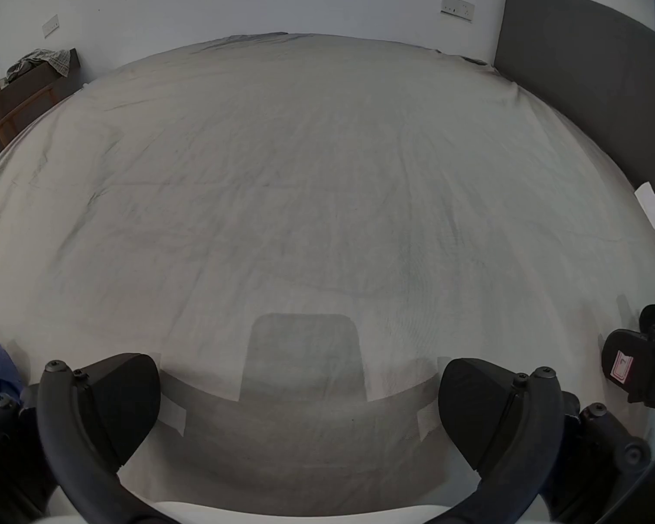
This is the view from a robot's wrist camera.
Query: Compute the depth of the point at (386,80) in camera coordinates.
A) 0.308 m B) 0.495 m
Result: A
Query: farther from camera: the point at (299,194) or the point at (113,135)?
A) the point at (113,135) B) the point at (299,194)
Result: A
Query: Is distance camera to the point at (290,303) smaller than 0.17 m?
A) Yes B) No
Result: A
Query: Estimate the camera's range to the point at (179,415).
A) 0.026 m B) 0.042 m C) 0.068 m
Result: C
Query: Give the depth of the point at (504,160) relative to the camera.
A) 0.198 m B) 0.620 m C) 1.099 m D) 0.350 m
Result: A
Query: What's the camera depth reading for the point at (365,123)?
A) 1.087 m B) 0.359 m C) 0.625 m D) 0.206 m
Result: D
